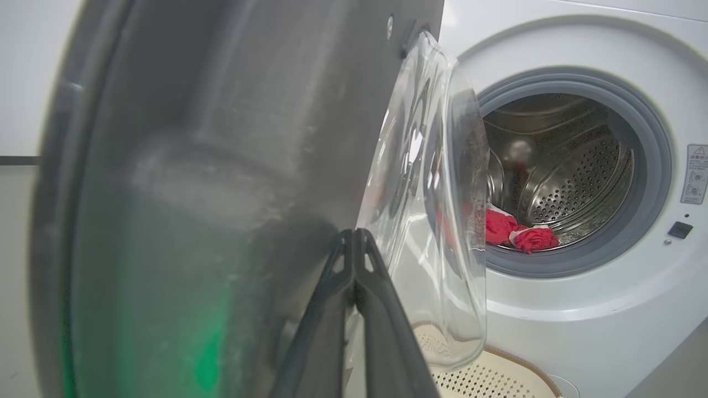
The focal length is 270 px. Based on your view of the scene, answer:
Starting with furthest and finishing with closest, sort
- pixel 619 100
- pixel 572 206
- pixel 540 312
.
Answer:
pixel 572 206 → pixel 540 312 → pixel 619 100

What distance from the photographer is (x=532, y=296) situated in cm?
46.9

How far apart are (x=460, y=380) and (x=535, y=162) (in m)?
0.540

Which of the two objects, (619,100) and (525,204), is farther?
(525,204)

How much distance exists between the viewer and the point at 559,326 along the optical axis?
0.446 meters

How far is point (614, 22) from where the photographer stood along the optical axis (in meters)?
0.289

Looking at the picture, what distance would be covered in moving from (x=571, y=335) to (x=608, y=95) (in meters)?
0.388

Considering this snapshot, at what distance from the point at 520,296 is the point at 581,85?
14.08 inches

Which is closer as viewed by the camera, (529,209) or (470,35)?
(470,35)

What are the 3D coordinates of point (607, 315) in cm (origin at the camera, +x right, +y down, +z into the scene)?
(40.3, 19.2, 40.5)

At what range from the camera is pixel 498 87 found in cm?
39.0

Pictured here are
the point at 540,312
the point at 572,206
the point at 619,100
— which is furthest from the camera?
the point at 572,206

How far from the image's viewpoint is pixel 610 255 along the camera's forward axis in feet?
1.294

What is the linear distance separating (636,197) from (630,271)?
11.7cm

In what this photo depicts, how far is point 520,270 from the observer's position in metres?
0.465

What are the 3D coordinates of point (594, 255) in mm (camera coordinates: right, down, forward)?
(376, 95, 404)

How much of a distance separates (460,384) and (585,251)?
36.3cm

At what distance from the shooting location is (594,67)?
0.329m

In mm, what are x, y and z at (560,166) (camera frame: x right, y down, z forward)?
(513, -69, 648)

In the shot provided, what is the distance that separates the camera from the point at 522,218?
2.342 feet

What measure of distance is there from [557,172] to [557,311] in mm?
364

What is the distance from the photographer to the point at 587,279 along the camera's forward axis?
0.420 metres
